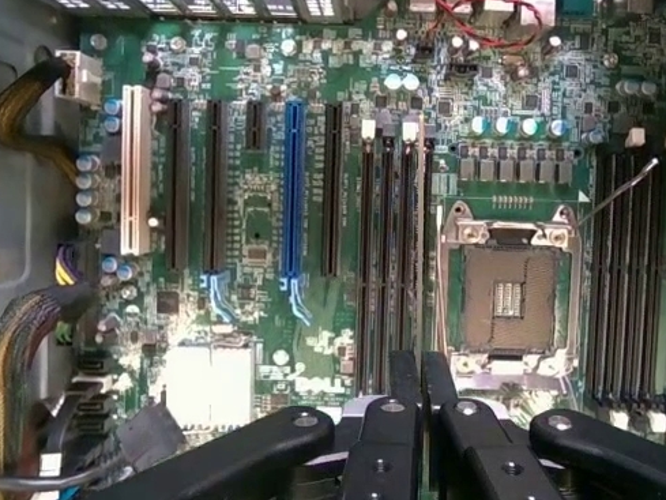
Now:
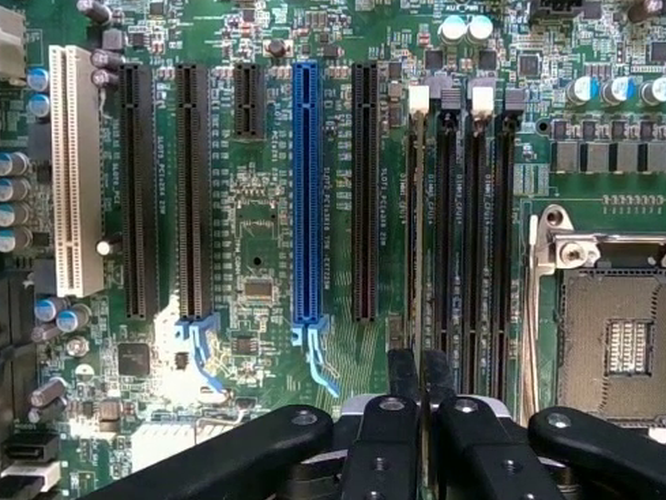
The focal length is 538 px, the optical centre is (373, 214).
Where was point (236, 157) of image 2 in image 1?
[245, 163]
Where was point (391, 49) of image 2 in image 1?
[352, 94]
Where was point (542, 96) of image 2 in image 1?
[453, 128]
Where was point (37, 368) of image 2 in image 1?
[99, 307]
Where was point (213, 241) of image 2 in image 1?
[226, 220]
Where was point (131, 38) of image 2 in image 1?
[175, 80]
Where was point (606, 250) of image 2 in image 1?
[494, 232]
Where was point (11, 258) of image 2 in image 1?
[84, 229]
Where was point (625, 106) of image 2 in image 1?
[508, 136]
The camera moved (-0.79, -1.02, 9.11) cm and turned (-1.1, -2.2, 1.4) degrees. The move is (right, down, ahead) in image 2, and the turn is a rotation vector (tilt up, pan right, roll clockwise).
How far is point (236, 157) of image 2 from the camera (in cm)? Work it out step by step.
In image 1: (245, 163)
Lens distortion: small
Without the rotation = (245, 163) rotated by (1.1, 2.2, -1.4) degrees = (265, 156)
Parallax in x = 265 − 236 = 29 px
Pixels from centre = 265 − 373 = -108 px
Depth = (focal length × move right − pixels from centre × move ahead) / parallax = (538 × (-0.79) − (-108) × 9.11) / 29 = (-425.02 − (-983.88)) / 29 = 558.86 / 29 = 19.3 cm
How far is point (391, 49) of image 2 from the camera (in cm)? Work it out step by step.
In image 1: (352, 94)
Lens distortion: small
Without the rotation = (352, 94) rotated by (1.1, 2.2, -1.4) degrees = (370, 84)
Parallax in y = 84 − 49 = 35 px
Pixels from centre = 84 − 214 = -130 px
Depth = (focal length × move down − pixels from centre × move ahead) / parallax = (538 × (-1.02) − (-130) × 9.11) / 35 = (-548.76 − (-1184.3)) / 35 = 635.54 / 35 = 18.2 cm
